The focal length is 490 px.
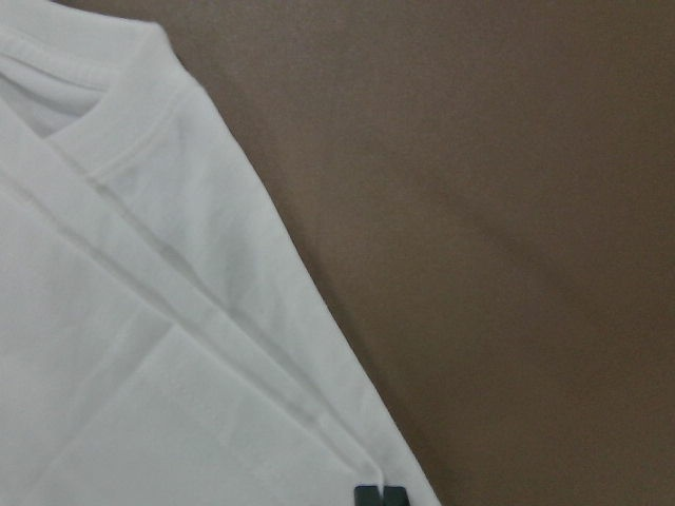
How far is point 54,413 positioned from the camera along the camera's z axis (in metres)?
0.174

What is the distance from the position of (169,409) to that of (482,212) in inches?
5.05

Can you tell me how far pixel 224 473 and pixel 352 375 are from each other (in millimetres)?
57

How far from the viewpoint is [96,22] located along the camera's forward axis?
181 mm

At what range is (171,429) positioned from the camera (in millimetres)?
171

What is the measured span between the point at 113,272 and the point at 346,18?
0.125 m

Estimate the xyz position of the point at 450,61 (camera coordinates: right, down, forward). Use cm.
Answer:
(4.0, -6.7, 17.2)

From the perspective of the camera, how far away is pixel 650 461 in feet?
0.504

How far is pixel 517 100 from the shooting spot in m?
0.168

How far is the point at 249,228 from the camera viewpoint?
0.557ft

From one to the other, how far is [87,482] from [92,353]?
0.150 ft

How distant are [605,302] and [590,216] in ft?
0.094

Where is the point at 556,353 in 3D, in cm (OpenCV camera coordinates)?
(7.1, 3.4, 16.0)

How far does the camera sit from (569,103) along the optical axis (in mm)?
166

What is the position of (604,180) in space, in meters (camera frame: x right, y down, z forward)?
(0.089, -0.024, 0.163)

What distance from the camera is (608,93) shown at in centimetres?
16.5

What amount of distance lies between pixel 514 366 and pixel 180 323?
114mm

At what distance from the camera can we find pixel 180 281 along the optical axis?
172 millimetres
